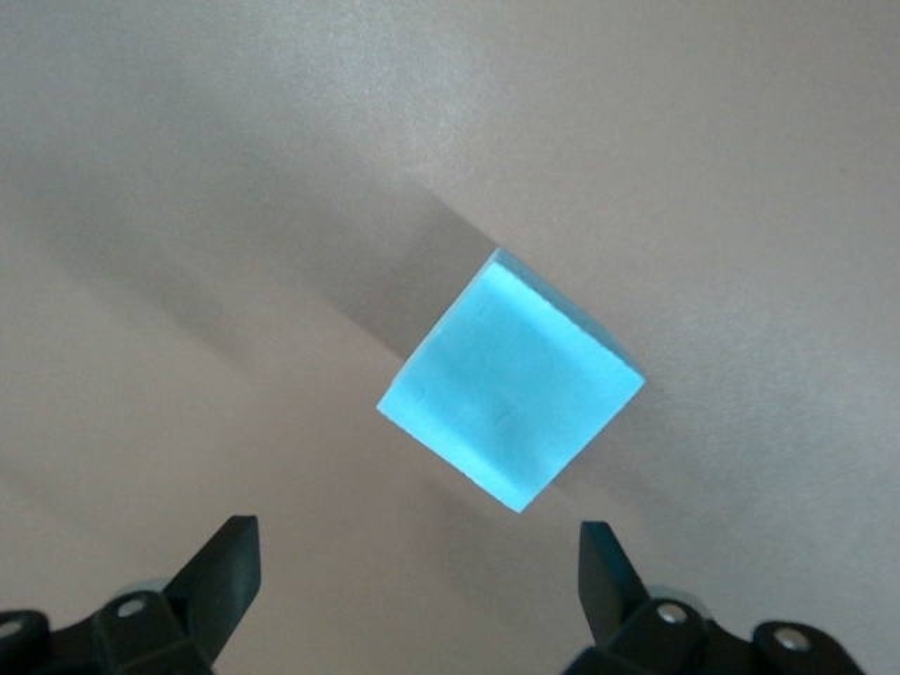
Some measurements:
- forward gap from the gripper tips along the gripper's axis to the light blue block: 0.8 cm
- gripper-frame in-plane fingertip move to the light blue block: 2.9 cm right; 5.1 cm up
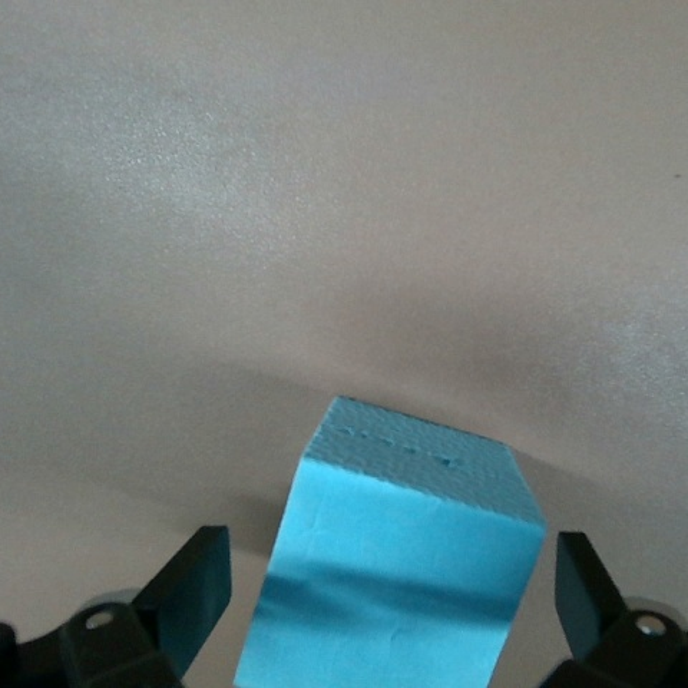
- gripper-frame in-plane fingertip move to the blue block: 0.7 cm right; 2.4 cm up
